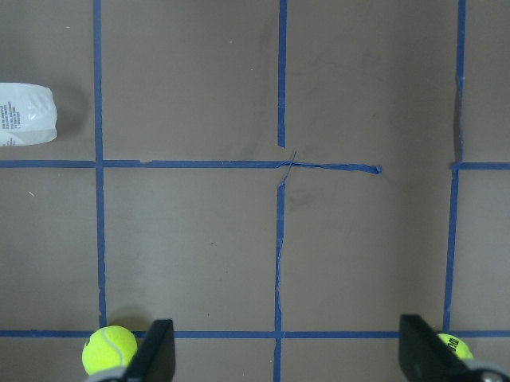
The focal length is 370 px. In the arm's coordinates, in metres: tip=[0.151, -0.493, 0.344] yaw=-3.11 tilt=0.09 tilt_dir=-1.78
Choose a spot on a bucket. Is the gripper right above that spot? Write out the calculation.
Bucket: pixel (28, 116)
Spot straight below the gripper: (262, 230)
Gap right in the picture ≈ -0.267 m
Gap up in the picture ≈ 0.145 m
Picture right, in the arm's axes = (cos(yaw), sin(yaw)) = (cos(-3.11), sin(-3.11)) = (-1.000, -0.032)
Picture up, in the arm's axes = (-sin(yaw), cos(yaw)) = (0.032, -1.000)
Move = gap right × picture right + gap up × picture up = -0.267 × (-1.000, -0.032) + 0.145 × (0.032, -1.000) = (0.272, -0.136) m
New position = tip + move = (0.151, -0.493) + (0.272, -0.136) = (0.423, -0.629) m
Length of the move = √(0.272² + (-0.136)²) = 0.304 m
Lined up (within 0.02 m)? 0.304 ≥ 0.02, so no
